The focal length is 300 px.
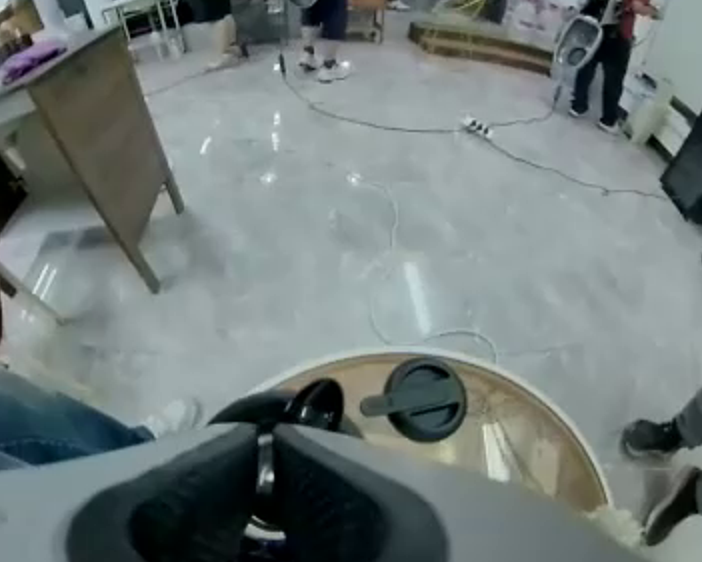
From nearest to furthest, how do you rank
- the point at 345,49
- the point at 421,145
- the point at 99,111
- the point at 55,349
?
1. the point at 99,111
2. the point at 55,349
3. the point at 421,145
4. the point at 345,49

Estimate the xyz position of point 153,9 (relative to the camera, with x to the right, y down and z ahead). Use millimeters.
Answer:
(-1860, -2916, 2006)

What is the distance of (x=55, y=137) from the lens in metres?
0.395

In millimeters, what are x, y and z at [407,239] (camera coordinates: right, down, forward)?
(216, -159, 1169)

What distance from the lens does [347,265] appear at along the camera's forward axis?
106.9 cm

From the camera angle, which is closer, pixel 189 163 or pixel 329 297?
pixel 329 297

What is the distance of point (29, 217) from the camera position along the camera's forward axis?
0.754 meters

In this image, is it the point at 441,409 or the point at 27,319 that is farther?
the point at 27,319

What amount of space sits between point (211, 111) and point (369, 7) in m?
2.112

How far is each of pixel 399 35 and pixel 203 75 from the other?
2.387 m

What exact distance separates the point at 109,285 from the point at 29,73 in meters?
0.817

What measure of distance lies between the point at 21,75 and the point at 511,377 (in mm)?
1000

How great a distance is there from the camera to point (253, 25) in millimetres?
2577

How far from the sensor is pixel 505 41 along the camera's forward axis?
108.24 inches

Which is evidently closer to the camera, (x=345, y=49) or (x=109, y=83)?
(x=109, y=83)

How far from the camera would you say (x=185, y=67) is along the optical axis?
89.97 inches

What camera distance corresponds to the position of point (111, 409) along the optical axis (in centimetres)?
67.2

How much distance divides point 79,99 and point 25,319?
965 millimetres

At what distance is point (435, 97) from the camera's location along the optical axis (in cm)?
199.9

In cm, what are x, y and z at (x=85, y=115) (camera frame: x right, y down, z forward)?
(-61.1, -41.2, 47.7)

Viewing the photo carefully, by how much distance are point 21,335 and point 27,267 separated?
0.399 m

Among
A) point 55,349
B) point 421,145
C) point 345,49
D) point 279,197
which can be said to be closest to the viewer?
point 55,349

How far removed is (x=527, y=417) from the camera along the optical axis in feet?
1.240
